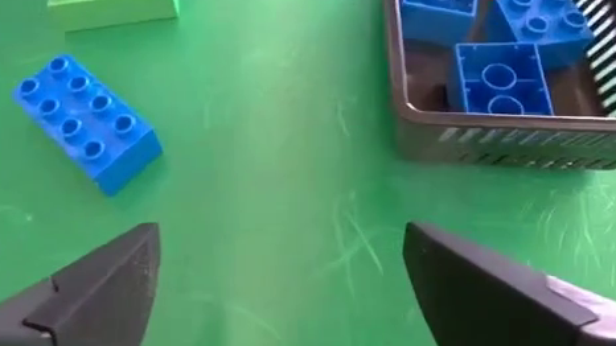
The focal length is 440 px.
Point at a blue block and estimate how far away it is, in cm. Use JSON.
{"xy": [98, 130], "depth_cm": 17.9}
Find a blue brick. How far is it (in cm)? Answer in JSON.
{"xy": [538, 17], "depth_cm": 18.4}
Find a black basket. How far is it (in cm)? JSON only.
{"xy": [612, 127], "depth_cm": 12.8}
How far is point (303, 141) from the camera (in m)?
0.193
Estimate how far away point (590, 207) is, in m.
0.171
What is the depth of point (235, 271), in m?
0.170
